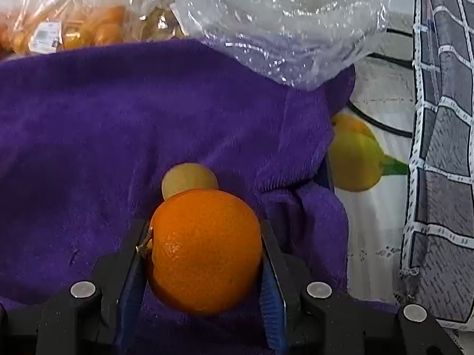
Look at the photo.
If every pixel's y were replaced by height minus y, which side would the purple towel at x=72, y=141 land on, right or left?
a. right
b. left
b
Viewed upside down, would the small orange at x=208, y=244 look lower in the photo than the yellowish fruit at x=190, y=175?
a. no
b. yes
a
